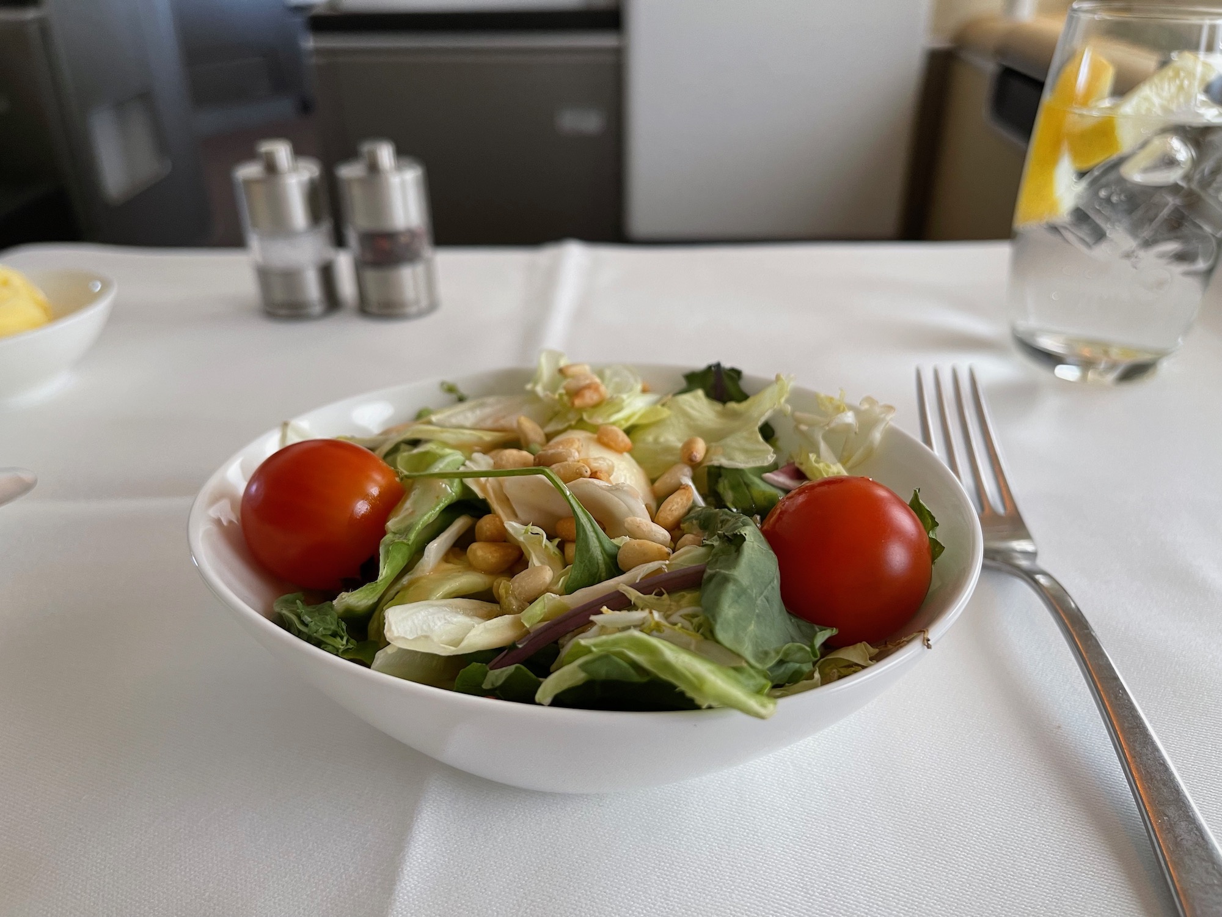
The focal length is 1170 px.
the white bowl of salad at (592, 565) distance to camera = 228 mm
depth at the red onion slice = 213 mm
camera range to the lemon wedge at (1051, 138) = 348 mm
